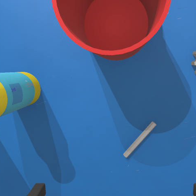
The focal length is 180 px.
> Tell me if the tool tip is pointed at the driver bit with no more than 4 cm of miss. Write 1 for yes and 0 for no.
1
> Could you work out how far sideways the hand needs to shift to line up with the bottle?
left by 9.9 cm
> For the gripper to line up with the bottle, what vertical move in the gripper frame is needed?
up by 6.4 cm
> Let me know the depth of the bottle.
16.1 cm
